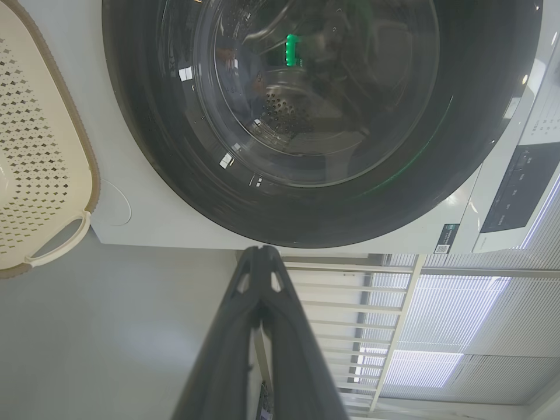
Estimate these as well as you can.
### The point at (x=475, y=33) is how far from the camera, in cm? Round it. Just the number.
29

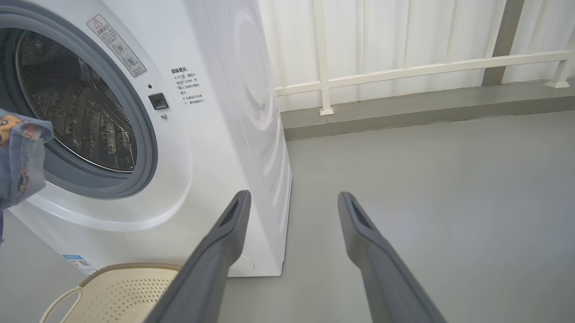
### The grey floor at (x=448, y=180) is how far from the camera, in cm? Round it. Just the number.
70

